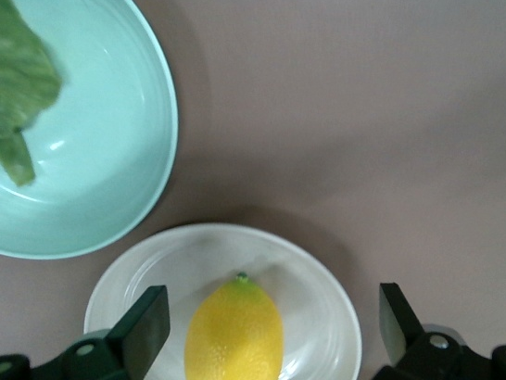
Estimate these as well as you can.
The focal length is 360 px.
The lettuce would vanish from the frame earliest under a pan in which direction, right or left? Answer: right
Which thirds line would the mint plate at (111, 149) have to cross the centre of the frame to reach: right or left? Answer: right
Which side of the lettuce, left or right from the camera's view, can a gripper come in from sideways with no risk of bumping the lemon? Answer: left
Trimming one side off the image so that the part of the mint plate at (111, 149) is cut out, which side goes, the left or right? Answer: left
